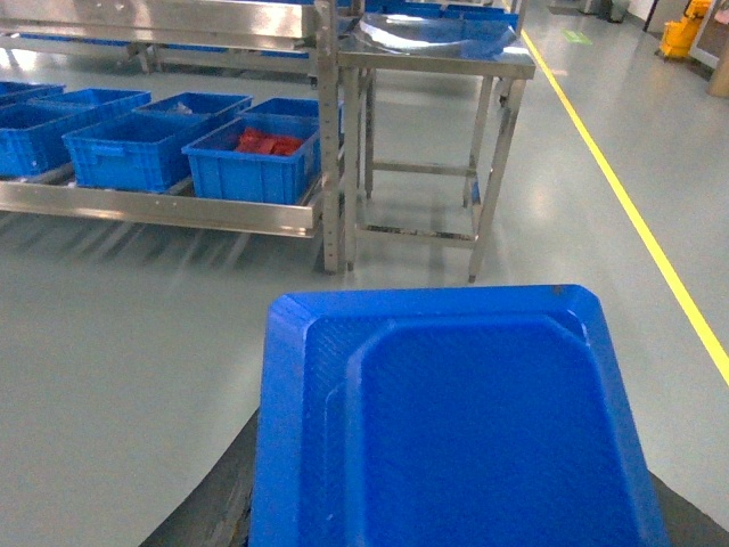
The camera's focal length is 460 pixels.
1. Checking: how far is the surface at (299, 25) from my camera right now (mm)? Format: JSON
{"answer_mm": 1092}
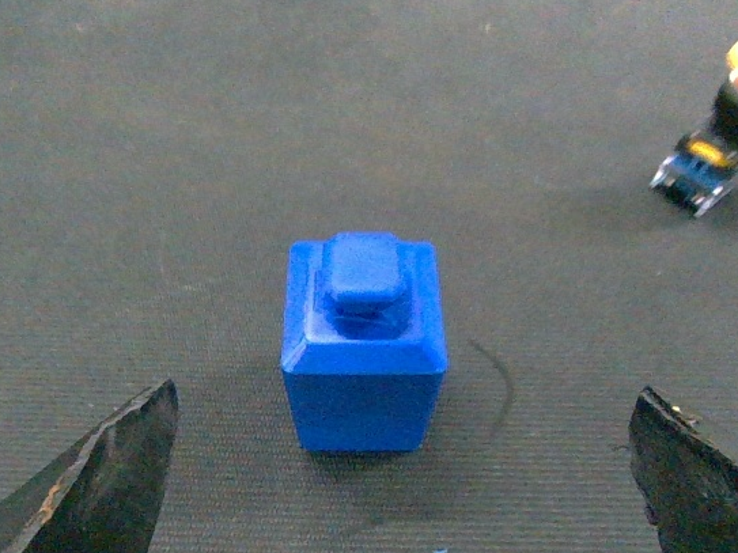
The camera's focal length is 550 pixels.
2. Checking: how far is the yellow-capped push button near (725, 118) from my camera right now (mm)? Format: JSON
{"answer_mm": 249}
